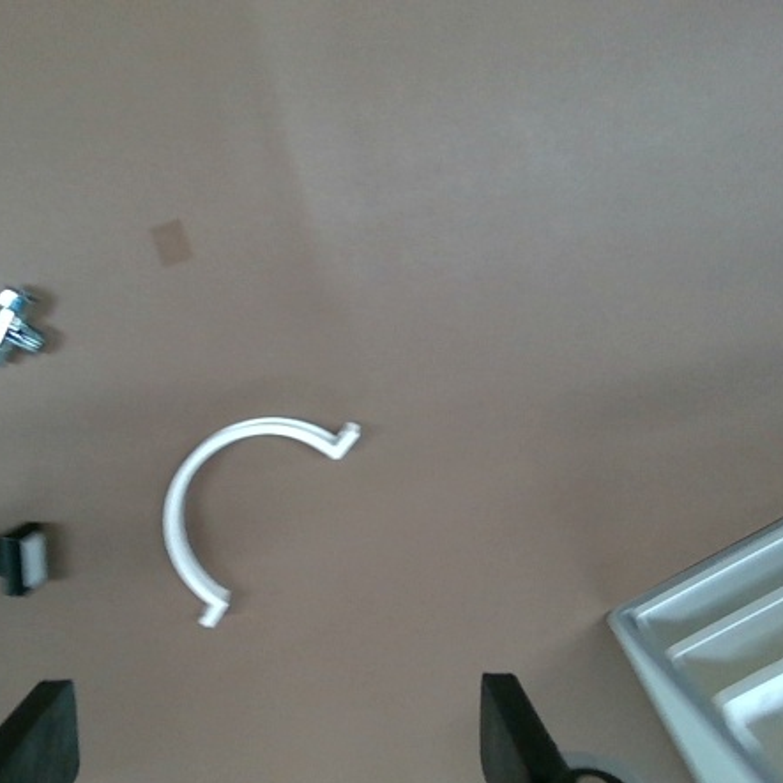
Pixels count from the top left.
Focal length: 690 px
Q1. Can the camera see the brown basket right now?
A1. nope

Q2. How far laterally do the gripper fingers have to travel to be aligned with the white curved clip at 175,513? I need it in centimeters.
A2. left 11 centimeters

